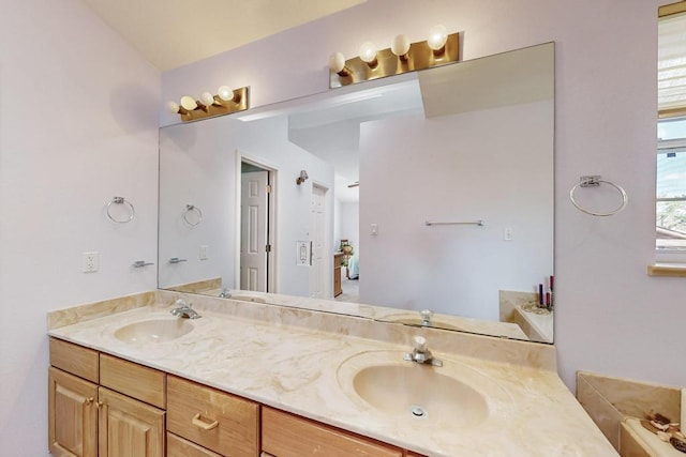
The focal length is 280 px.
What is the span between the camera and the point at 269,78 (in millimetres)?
1569

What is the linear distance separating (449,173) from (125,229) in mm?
1868

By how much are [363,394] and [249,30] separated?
184 centimetres

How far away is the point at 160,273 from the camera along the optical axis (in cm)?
192

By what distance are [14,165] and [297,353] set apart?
5.05ft

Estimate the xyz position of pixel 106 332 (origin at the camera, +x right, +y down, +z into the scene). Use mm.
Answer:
(-1156, 508, 1388)

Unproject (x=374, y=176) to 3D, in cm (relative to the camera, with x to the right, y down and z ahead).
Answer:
(16, -26, 141)

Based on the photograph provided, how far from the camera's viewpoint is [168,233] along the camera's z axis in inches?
75.4

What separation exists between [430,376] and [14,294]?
1854mm

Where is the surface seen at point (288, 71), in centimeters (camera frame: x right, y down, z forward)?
(-29, -84, 151)

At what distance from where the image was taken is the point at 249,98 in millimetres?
1626

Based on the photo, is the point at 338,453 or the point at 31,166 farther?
the point at 31,166

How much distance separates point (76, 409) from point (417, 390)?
5.09 ft

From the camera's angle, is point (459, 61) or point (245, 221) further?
point (245, 221)

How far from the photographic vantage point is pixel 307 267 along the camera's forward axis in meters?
1.63

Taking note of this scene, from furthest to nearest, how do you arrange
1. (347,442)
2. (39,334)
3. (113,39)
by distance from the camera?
(113,39) → (39,334) → (347,442)

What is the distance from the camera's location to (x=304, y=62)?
57.8 inches

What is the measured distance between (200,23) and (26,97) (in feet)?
2.96

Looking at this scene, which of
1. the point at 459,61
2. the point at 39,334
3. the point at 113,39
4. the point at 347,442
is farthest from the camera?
the point at 113,39

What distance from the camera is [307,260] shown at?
1.65m

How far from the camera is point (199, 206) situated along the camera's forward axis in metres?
1.91

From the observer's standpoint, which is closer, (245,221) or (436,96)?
(436,96)

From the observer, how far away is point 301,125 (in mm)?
1582
